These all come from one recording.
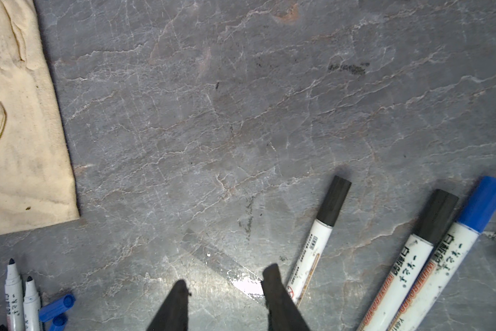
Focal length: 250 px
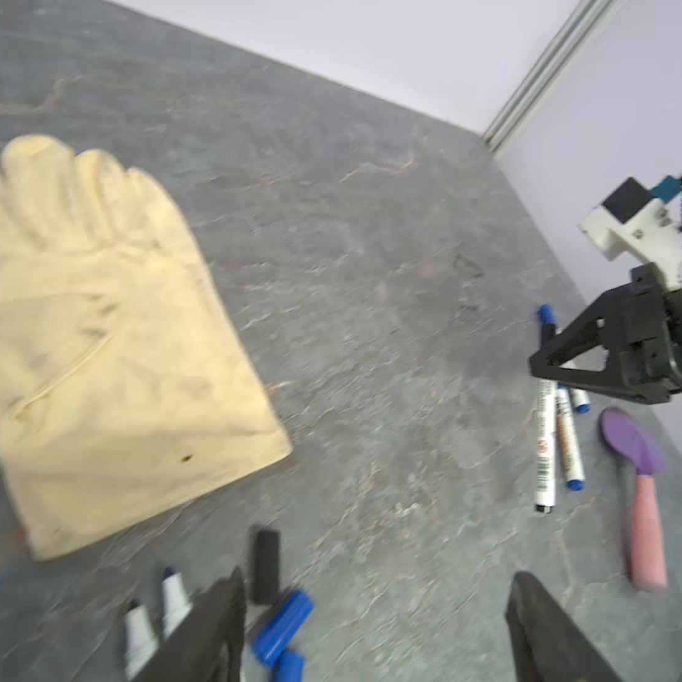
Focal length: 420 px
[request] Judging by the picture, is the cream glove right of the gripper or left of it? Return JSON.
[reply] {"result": "left"}
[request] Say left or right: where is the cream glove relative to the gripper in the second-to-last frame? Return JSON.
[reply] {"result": "left"}
